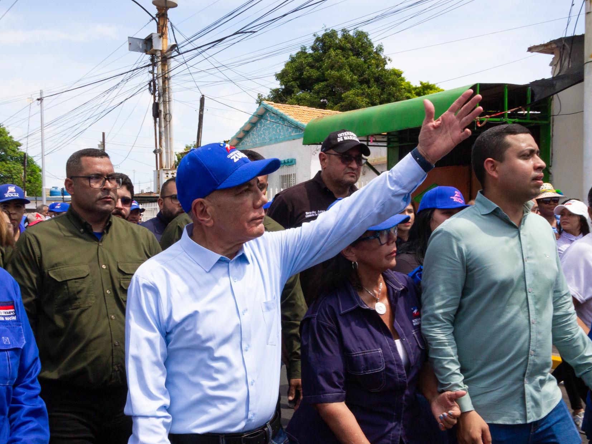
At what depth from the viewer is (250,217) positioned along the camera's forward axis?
7.09ft

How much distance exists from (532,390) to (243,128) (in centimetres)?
2501

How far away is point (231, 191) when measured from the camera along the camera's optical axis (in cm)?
216

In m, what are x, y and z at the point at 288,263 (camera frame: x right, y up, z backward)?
(-0.03, -0.16, -2.46)

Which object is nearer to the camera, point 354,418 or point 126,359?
point 126,359

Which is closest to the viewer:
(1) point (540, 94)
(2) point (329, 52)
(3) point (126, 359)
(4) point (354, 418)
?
(3) point (126, 359)

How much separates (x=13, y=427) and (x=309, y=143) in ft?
39.5

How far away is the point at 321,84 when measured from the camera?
28185 mm

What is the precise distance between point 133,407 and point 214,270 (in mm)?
531

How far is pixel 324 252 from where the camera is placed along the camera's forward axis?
96.1 inches

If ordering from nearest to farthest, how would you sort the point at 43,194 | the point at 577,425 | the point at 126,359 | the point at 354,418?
the point at 126,359 < the point at 354,418 < the point at 577,425 < the point at 43,194

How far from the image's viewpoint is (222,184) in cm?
213

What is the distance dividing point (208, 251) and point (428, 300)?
1.02 m

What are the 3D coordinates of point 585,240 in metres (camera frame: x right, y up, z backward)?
(1.85, -0.12, -4.08)

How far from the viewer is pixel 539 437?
2636mm

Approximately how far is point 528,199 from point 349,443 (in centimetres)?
131

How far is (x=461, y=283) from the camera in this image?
2.64 m

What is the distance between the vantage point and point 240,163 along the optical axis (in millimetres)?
2178

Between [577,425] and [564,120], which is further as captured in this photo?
[564,120]

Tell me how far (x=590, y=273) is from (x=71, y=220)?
314cm

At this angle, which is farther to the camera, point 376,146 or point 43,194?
point 43,194

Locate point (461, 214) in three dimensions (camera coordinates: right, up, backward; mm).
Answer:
(729, 32, -2784)

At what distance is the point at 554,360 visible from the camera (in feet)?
16.2
